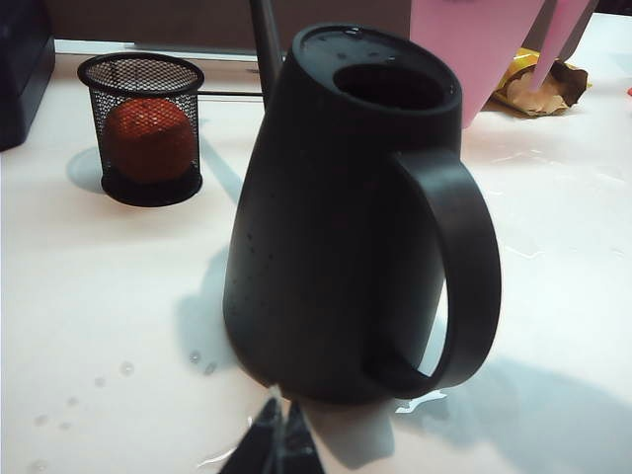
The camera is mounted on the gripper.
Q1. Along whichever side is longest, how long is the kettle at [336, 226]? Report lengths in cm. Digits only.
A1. 19.5

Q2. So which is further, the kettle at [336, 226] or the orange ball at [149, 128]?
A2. orange ball

